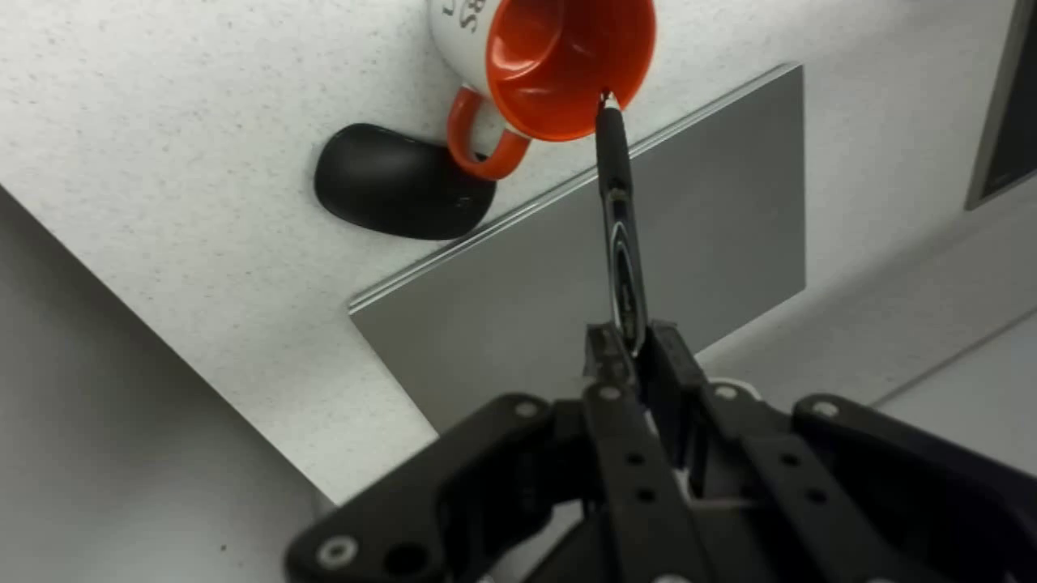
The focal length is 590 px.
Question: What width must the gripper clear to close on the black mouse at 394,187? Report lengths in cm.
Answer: Somewhere near 5.9 centimetres.

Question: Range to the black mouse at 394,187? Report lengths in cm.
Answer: Roughly 34.7 centimetres.

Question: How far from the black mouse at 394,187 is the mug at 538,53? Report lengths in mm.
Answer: I get 111 millimetres.

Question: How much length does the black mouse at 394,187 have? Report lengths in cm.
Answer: Roughly 10.6 centimetres at its longest.

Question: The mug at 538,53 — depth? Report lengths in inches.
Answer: Somewhere near 12.9 inches.

